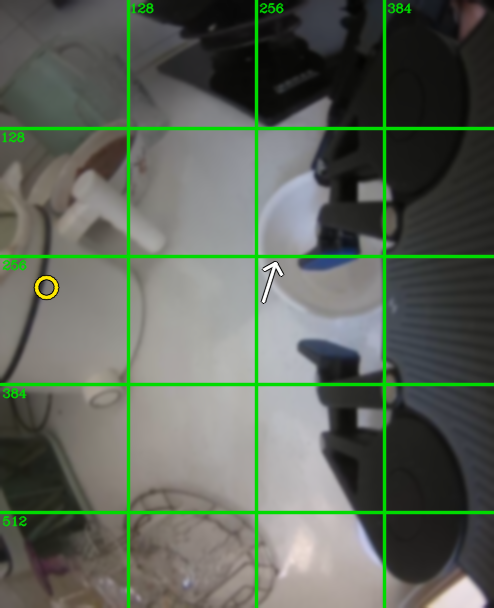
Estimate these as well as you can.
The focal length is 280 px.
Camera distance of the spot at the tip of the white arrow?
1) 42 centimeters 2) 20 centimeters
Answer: 2) 20 centimeters
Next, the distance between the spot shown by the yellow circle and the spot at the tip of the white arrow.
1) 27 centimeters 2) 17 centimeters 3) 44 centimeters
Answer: 2) 17 centimeters
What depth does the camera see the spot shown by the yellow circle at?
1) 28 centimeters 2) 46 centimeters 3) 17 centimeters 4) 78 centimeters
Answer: 3) 17 centimeters
